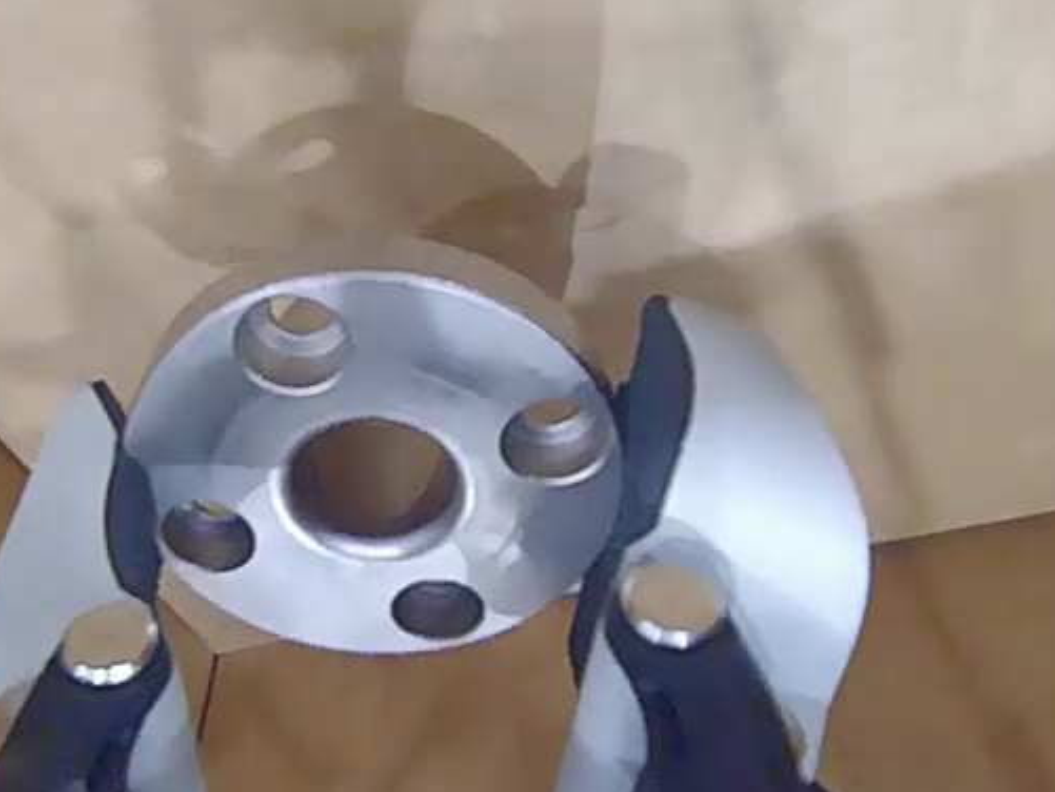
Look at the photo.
[request] Looking at the picture, what's the actual width of the round holed metal disc at <384, 458>, in centimetres? Number only.
[reply] 5.1
[request] Along the viewing direction, how far away is the round holed metal disc at <384, 458>, in centimetres? Number only.
[reply] 12.0
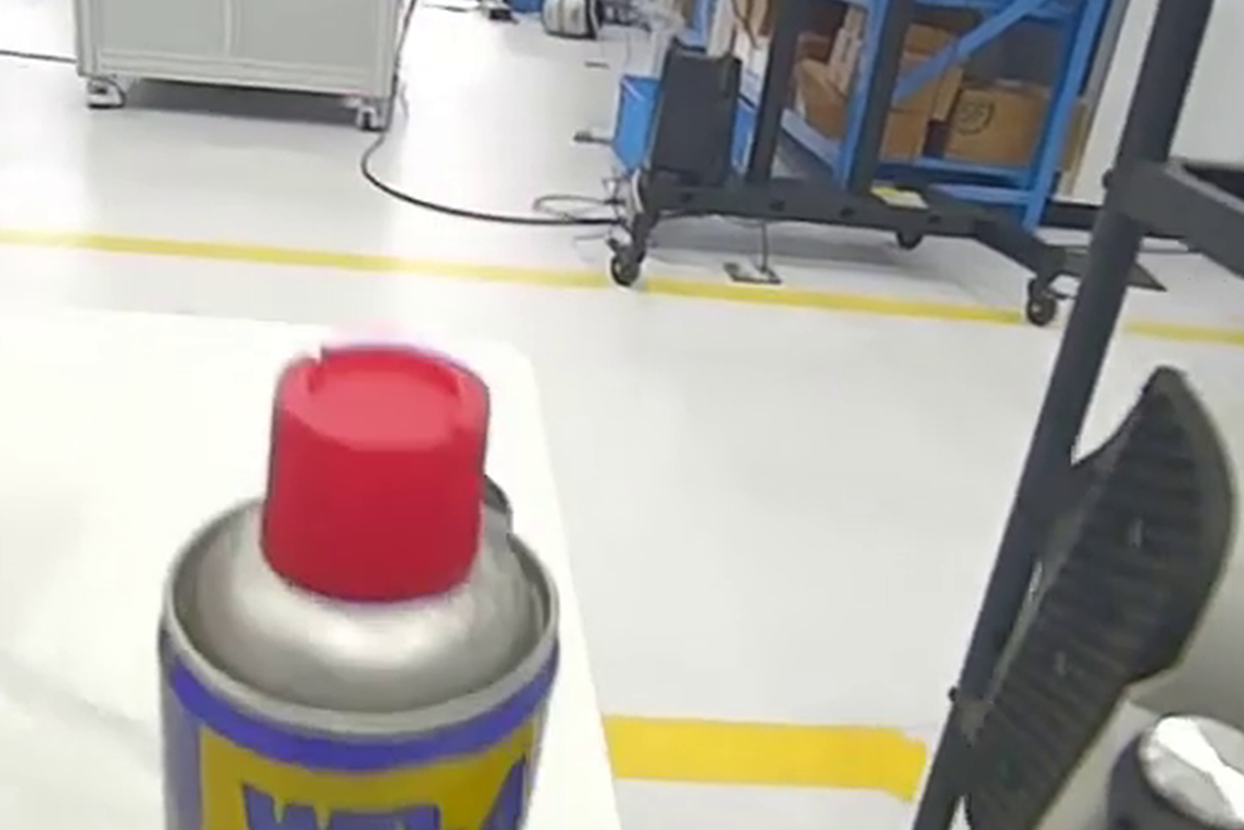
[request] Looking at the picture, what's the actual width of the red cap, in centimetres? Number only.
[reply] 3.0
[request] Along the viewing direction, how far away is the red cap, in centimetres? Number only.
[reply] 16.0
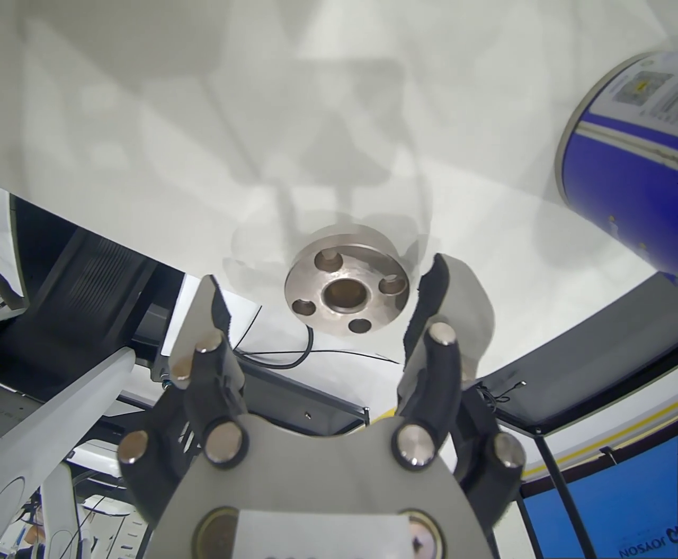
[request] Along the viewing direction, how far away is the round holed metal disc at <347, 284>, in centimetres? Number only.
[reply] 11.5
